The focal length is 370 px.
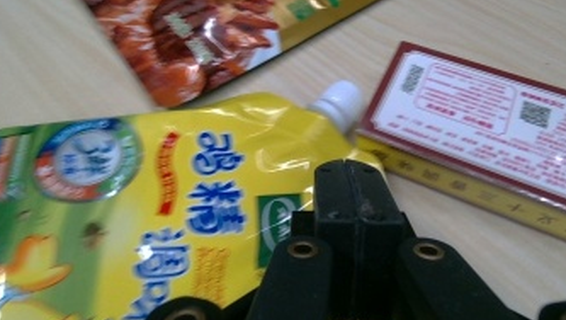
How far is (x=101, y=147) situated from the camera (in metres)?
0.163

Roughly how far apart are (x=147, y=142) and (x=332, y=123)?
81mm

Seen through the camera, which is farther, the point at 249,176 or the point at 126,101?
the point at 126,101

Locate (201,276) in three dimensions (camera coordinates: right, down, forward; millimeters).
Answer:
(-30, 43, 138)

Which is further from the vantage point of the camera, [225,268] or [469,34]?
[469,34]

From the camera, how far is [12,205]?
15.0 cm

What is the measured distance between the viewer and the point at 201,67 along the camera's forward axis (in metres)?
0.201

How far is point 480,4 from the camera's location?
21.8 cm

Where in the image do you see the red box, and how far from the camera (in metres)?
(517, 140), 0.144 metres

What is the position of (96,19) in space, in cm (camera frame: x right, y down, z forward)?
(-11.7, -8.8, 24.0)

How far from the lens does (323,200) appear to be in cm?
8.3

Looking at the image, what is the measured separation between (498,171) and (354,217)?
0.094 meters

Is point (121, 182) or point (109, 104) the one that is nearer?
point (121, 182)

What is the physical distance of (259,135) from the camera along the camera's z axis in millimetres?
160

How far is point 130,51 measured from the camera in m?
0.214

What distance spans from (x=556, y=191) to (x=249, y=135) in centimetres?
12.3

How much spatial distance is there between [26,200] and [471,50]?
0.226 meters

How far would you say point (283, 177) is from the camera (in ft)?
0.504
